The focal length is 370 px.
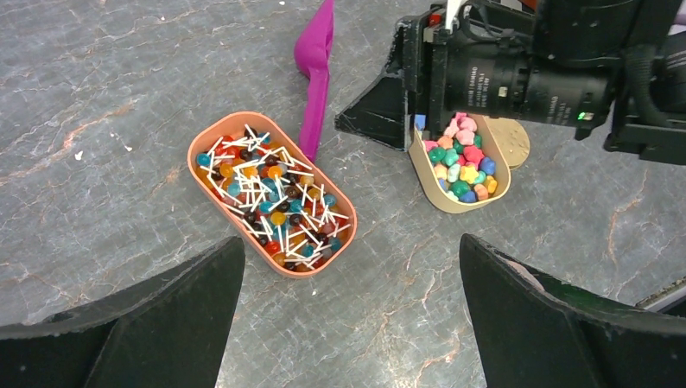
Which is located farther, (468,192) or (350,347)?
(468,192)

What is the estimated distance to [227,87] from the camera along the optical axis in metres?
0.463

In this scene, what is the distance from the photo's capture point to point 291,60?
496 mm

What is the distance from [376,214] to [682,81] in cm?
29.3

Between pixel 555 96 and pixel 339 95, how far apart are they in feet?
0.957

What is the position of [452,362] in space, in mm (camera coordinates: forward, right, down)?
(397, 118, 182)

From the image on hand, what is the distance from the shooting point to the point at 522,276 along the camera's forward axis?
98 mm

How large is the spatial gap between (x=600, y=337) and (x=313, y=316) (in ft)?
1.147

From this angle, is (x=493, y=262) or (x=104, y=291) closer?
(x=493, y=262)

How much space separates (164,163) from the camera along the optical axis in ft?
1.363

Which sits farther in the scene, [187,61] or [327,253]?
[187,61]

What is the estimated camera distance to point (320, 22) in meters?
0.451

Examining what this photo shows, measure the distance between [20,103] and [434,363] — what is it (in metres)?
0.525

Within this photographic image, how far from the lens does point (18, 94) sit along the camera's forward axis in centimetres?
41.2

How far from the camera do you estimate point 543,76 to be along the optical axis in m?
0.246

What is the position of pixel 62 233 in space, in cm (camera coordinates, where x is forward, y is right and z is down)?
(37.2, -27.6, 3.9)

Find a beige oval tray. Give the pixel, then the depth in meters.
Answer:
(435, 187), 0.428 meters

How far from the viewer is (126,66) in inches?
17.65
